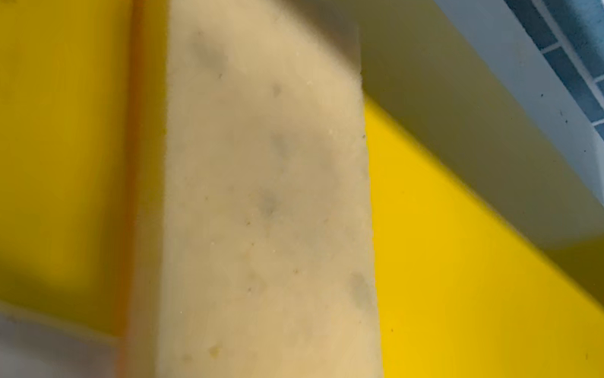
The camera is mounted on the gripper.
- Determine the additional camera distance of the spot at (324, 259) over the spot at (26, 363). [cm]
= 2.3
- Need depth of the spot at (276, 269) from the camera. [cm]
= 11.8
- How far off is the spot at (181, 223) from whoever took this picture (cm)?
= 10.6
